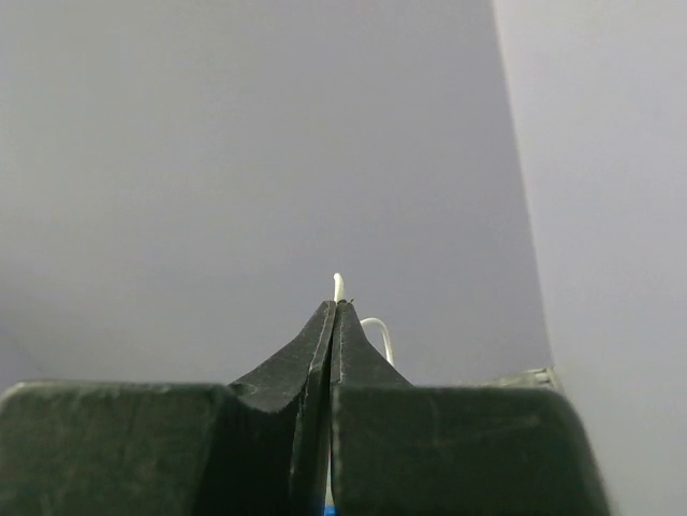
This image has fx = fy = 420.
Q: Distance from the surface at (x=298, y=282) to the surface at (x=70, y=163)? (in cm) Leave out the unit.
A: 47.3
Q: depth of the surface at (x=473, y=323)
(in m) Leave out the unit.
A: 0.865
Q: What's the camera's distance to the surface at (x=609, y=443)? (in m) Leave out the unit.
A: 0.613
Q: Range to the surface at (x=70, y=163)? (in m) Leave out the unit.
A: 0.764
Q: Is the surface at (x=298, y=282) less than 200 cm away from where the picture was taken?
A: Yes
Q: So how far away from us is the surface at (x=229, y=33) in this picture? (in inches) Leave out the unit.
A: 25.1
